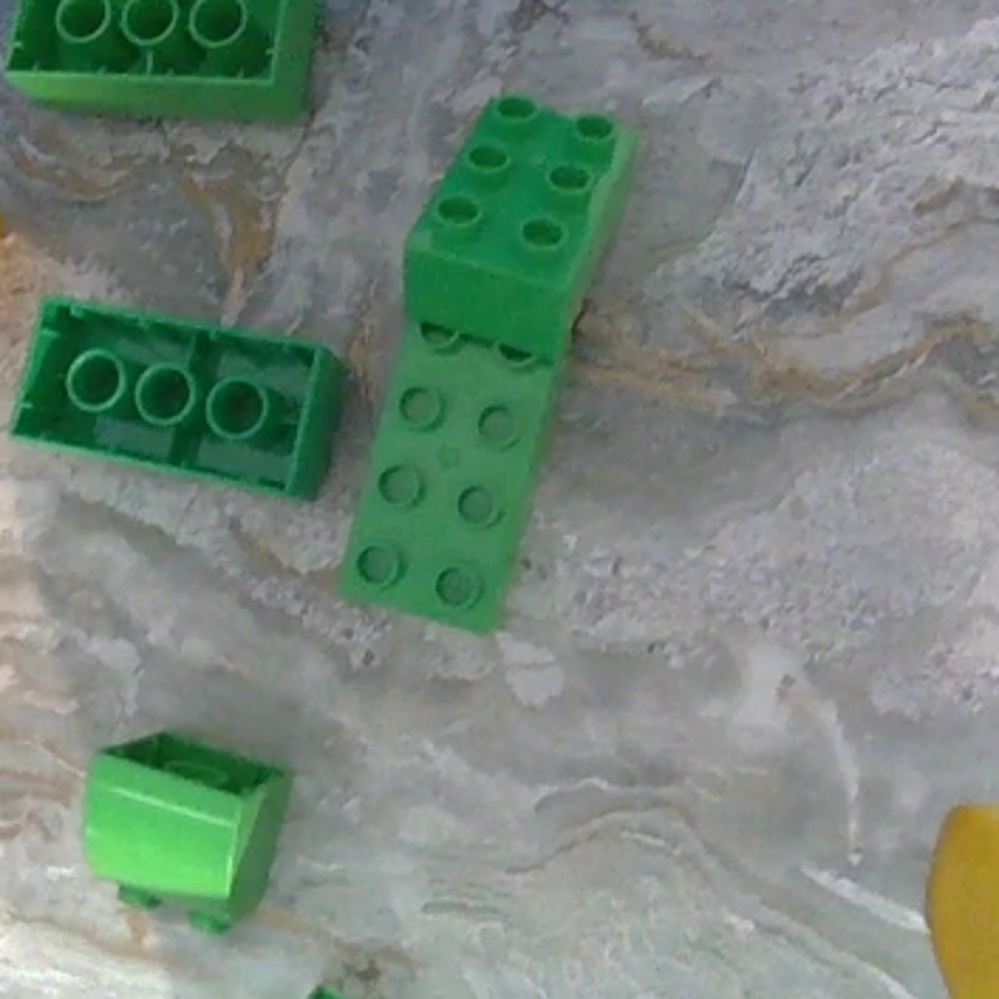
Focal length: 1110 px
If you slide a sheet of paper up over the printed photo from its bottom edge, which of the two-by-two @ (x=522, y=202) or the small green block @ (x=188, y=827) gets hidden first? the small green block
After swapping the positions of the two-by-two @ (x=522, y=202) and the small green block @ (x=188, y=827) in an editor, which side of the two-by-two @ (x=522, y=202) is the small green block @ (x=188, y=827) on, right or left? right
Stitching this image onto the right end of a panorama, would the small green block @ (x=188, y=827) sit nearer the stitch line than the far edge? yes
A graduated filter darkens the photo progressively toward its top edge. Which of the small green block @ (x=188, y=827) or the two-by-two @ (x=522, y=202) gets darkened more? the two-by-two
